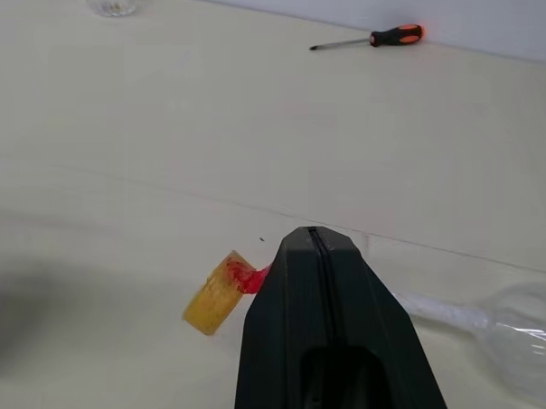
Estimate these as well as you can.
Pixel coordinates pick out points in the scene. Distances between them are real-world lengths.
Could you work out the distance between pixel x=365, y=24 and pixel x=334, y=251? I'd say 56.1 cm.
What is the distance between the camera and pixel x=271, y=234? Around 29.6 cm.
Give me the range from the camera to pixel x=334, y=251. 7.5 cm.
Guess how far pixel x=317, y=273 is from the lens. It's roughly 7.0 cm from the lens.
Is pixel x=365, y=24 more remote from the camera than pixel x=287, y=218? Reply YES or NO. YES
